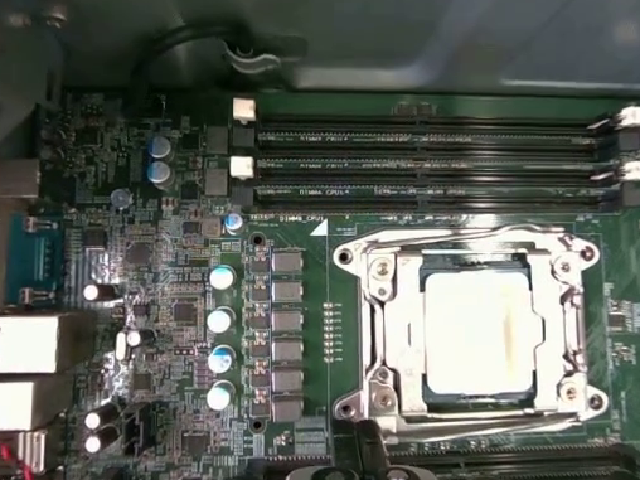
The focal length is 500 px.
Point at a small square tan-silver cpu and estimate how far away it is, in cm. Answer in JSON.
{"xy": [479, 328], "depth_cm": 17.8}
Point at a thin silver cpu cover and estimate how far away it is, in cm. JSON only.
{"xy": [400, 325], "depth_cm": 17.8}
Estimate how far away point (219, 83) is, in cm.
18.5
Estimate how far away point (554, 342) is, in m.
0.181
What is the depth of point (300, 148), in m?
0.186
